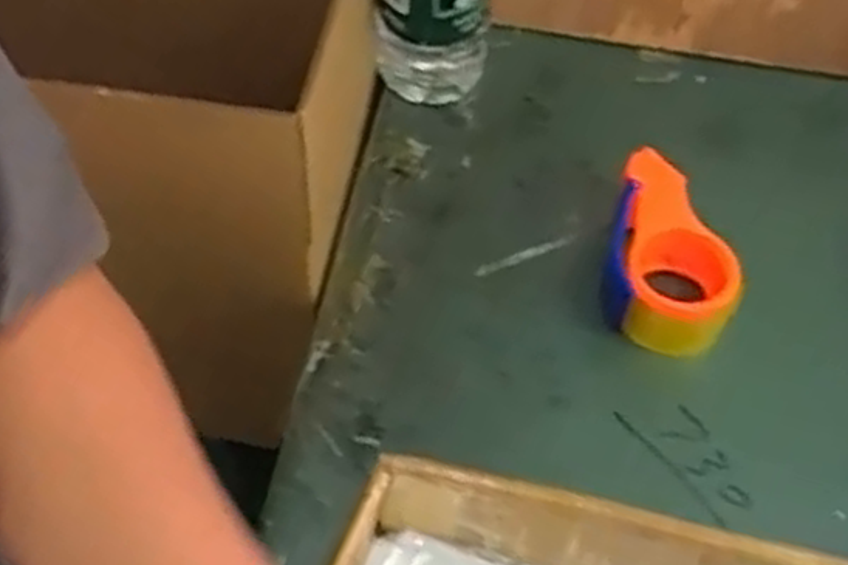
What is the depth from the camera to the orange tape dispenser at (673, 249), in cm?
89.2
